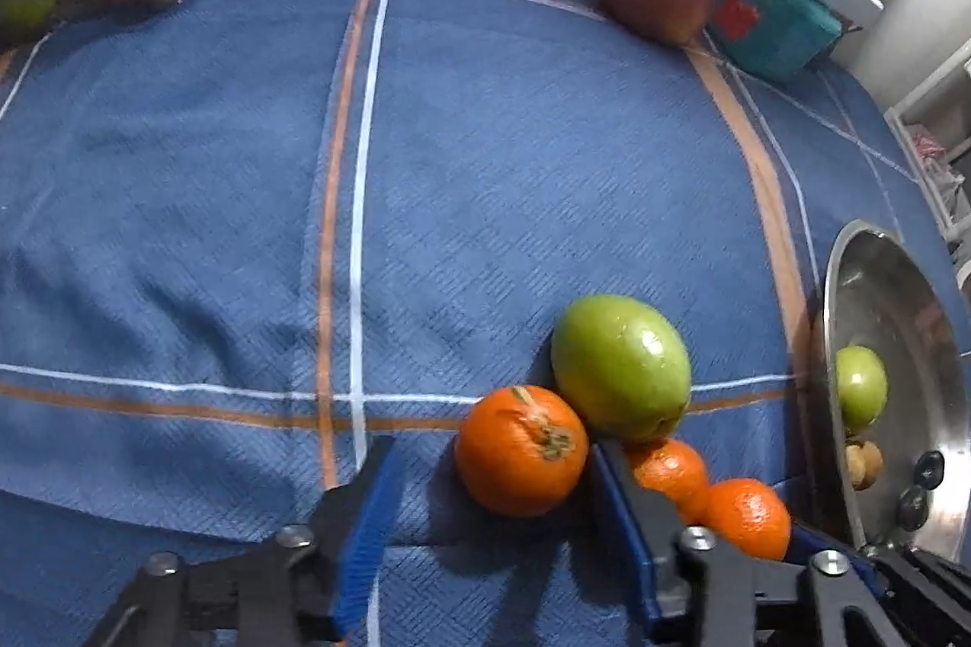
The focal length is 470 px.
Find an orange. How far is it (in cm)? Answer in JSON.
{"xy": [522, 446], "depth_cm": 11.2}
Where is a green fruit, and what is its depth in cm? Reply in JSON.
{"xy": [620, 363], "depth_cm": 12.0}
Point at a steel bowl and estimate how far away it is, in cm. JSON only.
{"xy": [878, 301], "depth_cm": 23.1}
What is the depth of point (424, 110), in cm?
17.0
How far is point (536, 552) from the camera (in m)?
0.129
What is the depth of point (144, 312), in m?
0.116
